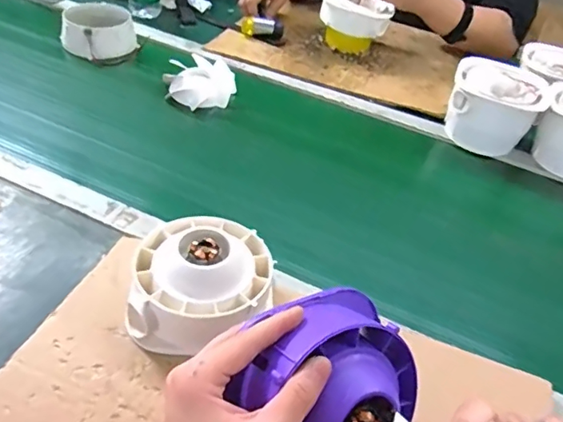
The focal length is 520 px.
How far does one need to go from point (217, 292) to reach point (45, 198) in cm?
26.7

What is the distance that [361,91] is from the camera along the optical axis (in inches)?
35.48

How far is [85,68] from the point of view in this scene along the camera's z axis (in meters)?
0.884

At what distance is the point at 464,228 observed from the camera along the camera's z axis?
0.793 m

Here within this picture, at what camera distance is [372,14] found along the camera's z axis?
952mm

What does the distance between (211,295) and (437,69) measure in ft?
2.355

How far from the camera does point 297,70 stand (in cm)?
92.8

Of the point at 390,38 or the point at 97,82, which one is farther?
the point at 390,38

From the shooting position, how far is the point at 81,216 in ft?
1.928

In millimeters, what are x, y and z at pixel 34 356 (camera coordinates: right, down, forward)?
(-211, 125, 446)

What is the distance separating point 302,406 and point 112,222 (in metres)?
0.368

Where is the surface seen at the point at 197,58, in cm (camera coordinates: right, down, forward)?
(-13.6, -24.8, 84.7)

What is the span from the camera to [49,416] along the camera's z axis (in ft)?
1.337

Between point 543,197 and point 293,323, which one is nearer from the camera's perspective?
point 293,323

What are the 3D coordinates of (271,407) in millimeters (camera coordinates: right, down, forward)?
(-6, 116, 307)

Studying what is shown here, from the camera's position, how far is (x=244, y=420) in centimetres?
30.5

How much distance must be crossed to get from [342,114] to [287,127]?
98 mm

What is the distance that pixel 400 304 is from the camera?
1.962 ft

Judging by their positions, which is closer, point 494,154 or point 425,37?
point 494,154

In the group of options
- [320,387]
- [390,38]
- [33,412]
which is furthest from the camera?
[390,38]

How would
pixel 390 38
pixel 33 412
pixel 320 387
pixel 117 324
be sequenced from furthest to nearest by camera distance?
pixel 390 38, pixel 117 324, pixel 33 412, pixel 320 387

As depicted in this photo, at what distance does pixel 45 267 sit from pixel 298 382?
0.333 meters

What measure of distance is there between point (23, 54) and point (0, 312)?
0.571 m
